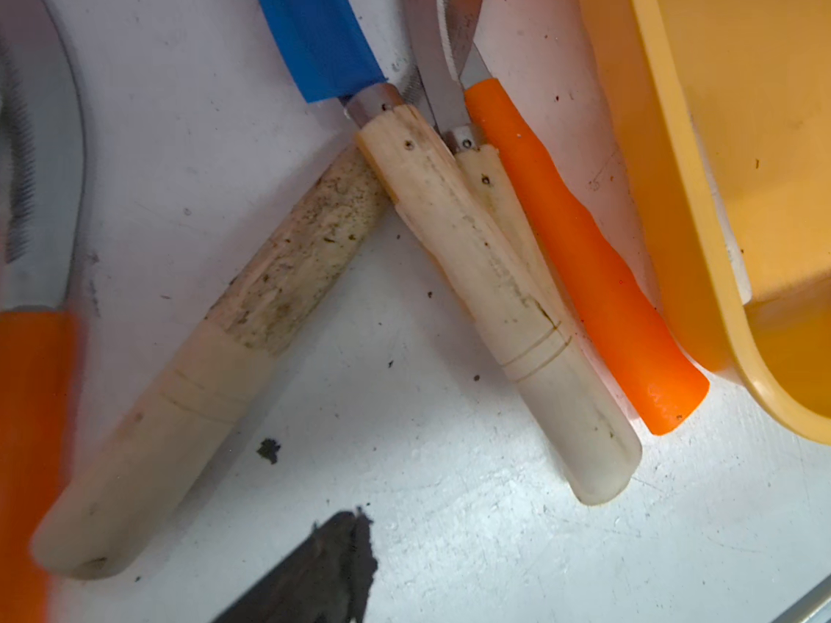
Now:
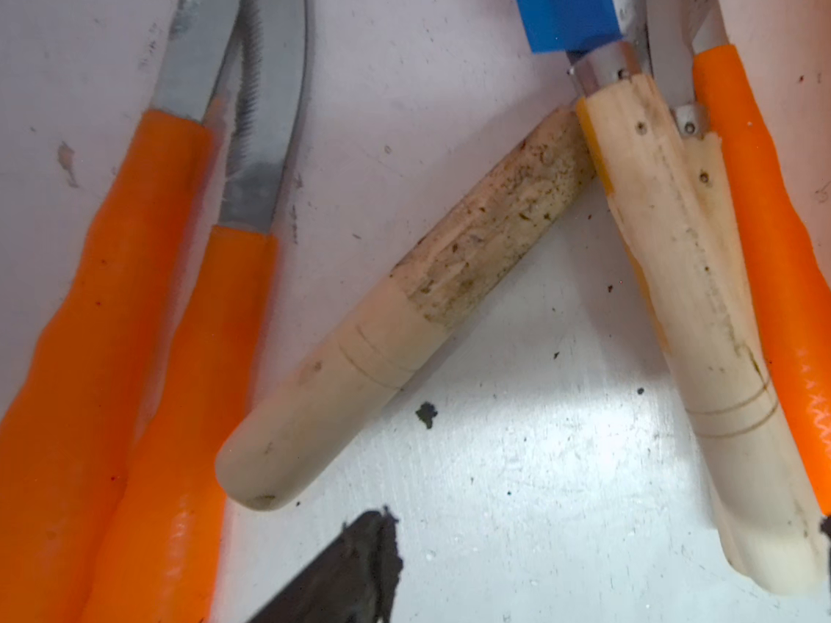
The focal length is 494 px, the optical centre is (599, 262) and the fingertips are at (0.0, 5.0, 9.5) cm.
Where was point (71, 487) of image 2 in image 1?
out of view
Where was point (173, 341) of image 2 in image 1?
out of view
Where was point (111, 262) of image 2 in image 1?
out of view
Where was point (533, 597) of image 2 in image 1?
[411, 598]
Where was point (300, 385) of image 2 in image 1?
[122, 439]
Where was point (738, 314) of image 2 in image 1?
[523, 276]
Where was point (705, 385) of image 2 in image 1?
[505, 336]
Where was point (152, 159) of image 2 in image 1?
out of view
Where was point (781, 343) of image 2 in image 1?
[586, 304]
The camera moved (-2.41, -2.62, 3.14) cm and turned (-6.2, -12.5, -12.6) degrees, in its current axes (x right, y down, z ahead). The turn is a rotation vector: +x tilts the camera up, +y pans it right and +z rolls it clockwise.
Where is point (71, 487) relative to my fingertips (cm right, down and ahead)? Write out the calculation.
In image 1: out of view, so can't triangulate
Depth by eye ≈ 12.5 cm
Right of the camera ≈ -13.4 cm
Down from the camera ≈ 5.3 cm
Offset = (right, down, depth) − fingertips = (-13.4, 5.3, 12.5) − (0.0, 5.0, 9.5) = (-13.4, 0.3, 3.0) cm
Would closing now pinch that exact spot? no
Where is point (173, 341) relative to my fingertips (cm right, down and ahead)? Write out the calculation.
In image 1: out of view, so can't triangulate
Depth by eye ≈ 13.4 cm
Right of the camera = (x − centre x) × depth / focal length = (173 − 599) × 13.4 / 494 = -11.6 cm
Down from the camera = (y − centre y) × depth / focal length = (341 − 262) × 13.4 / 494 = 2.1 cm
Offset = (right, down, depth) − fingertips = (-11.6, 2.1, 13.4) − (0.0, 5.0, 9.5) = (-11.6, -2.9, 3.9) cm
Would closing now pinch that exact spot? no
